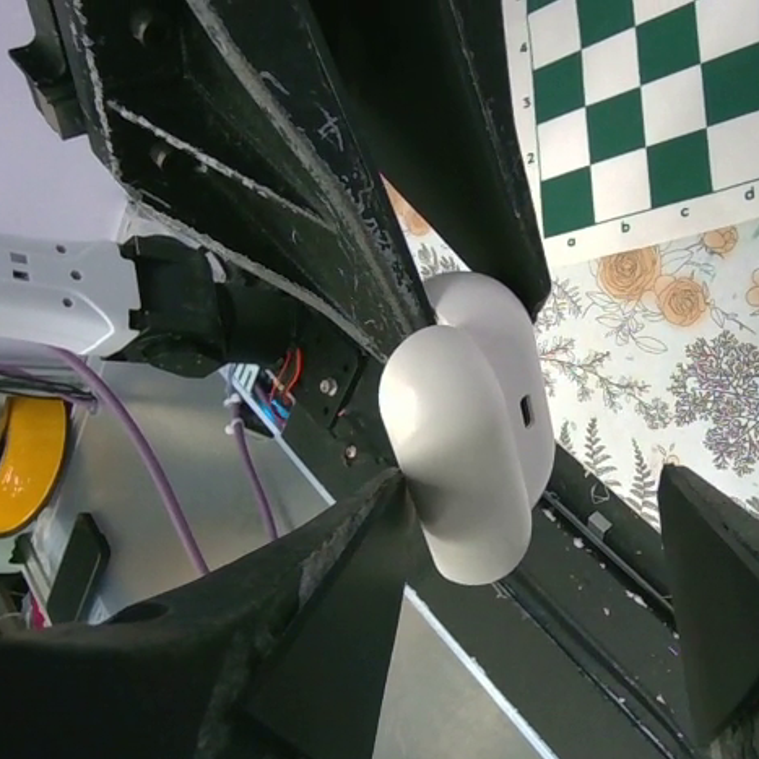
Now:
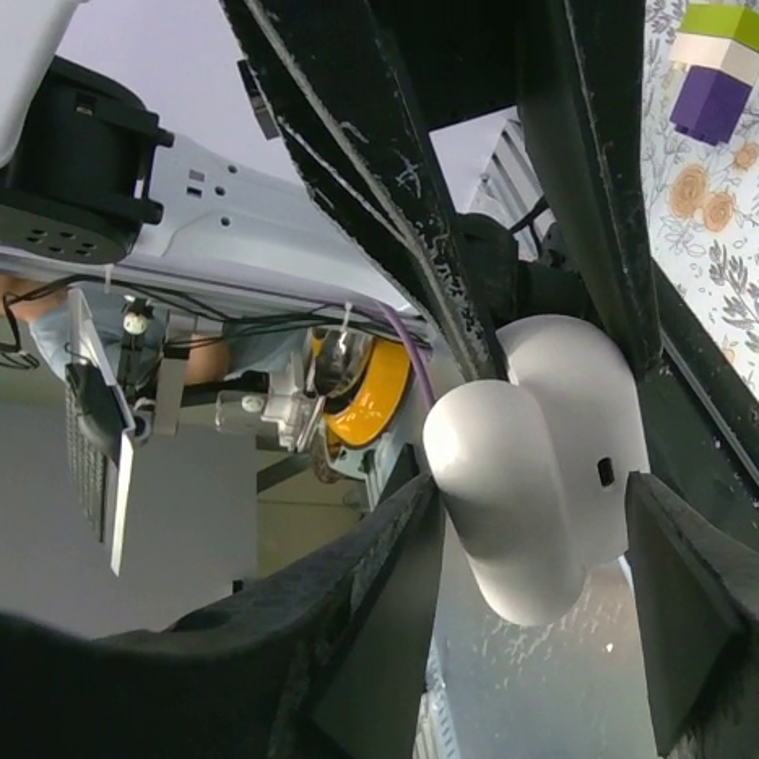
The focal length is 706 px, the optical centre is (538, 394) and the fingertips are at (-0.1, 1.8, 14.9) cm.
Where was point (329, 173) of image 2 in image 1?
[188, 154]
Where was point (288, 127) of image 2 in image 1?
[124, 111]
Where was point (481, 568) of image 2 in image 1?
[443, 547]
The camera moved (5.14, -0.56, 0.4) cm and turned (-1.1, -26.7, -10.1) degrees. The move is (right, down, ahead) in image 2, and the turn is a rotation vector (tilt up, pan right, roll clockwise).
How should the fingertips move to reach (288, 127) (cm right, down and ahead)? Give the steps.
Match in image 1: (124, 111)
Lens distortion: small
Corrected for the turn = (124, 111) rotated by (1.1, 26.7, 10.1) degrees = (538, 98)
Parallax in x = 538 - 288 = 250 px
Pixels from centre = 538 - 538 = 0 px
Depth = (focal length * move right - pixels from centre * move ahead) / parallax = (706 * 5.14 - 0 * 0.4) / 250 = (3628.84 - 0) / 250 = 3628.84 / 250 = 14.5 cm
Right of the camera = (x - centre x) * depth / focal length = (288 - 538) * 14.5 / 706 = -5.1 cm
Down from the camera = (y - centre y) * depth / focal length = (127 - 394) * 14.5 / 706 = -5.5 cm
From the fingertips = (right, down, depth) - fingertips = (-5.1, -5.5, 14.5) - (-0.1, 1.8, 14.9) = (-5.0, -7.3, -0.4) cm
Would closing now pinch that exact spot? no
